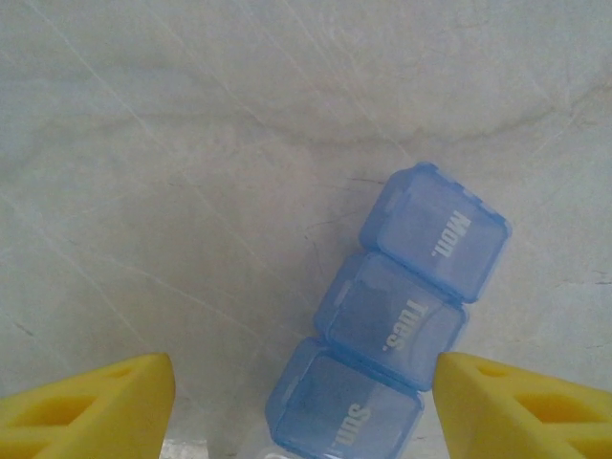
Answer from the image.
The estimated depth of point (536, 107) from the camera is six inches.
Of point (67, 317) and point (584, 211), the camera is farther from point (584, 211).
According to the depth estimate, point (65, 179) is four inches from the camera.
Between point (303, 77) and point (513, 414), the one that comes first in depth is point (513, 414).
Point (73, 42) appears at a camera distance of four inches.
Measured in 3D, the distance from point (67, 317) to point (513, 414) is four inches.
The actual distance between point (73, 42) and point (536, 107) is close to six inches.
